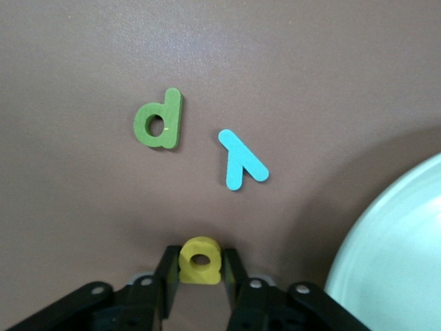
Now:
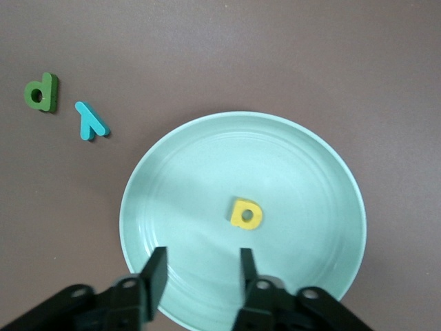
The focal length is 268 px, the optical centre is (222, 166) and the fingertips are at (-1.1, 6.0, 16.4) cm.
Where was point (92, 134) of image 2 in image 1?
[242, 180]
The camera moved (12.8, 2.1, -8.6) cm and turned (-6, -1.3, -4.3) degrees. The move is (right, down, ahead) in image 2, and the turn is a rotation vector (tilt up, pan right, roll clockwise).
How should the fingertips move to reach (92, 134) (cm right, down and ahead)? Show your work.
Same point in image 1: (242, 180)
Lens distortion: small
Without the rotation = (242, 180) rotated by (6, 1.3, 4.3) degrees = (248, 154)
Disparity in x = 248 − 92 = 156 px
Pixels from centre = 248 − 222 = 26 px
Depth = (focal length × move right − pixels from centre × move ahead) ÷ disparity = (268 × 12.8 − 26 × (-8.6)) ÷ 156 = (3430.4 − (-223.6)) ÷ 156 = 3654 ÷ 156 = 23.4 cm
Right of the camera = (x − centre x) × depth ÷ focal length = (92 − 222) × 23.4 ÷ 268 = -11.4 cm
Down from the camera = (y − centre y) × depth ÷ focal length = (134 − 166) × 23.4 ÷ 268 = -2.8 cm
Offset = (right, down, depth) − fingertips = (-11.4, -2.8, 23.4) − (-1.1, 6.0, 16.4) = (-10.3, -8.8, 7.0) cm
If I closed now, would that point be between the fingertips? no
